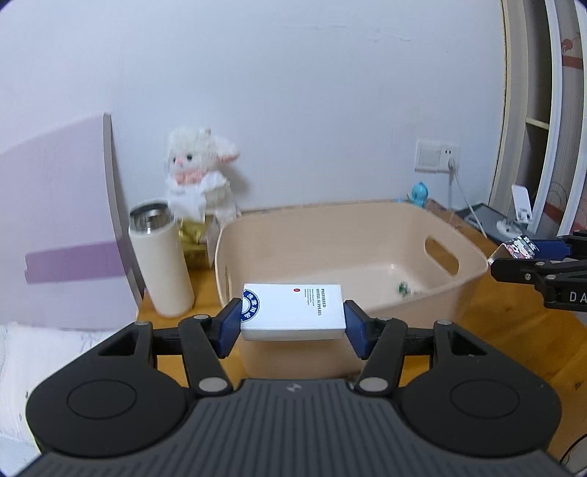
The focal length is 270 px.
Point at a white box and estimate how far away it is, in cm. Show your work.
Location: (294, 309)
Edges: (293, 340), (294, 285)
Size in pixels = sqrt((294 - 293)**2 + (340 - 285)**2) = 55 px
True size ~ 3.0 cm
Distance from the camera = focal length * true size / size in pixels = 270 * 3.0 / 55 = 14.7 cm
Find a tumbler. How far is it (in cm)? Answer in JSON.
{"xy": [161, 257], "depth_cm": 30.5}
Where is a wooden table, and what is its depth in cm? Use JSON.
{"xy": [514, 322], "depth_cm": 30.9}
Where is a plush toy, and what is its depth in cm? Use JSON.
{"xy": [198, 173], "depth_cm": 49.6}
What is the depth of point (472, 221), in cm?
68.2
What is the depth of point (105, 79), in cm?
43.5
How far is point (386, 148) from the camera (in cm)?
66.7
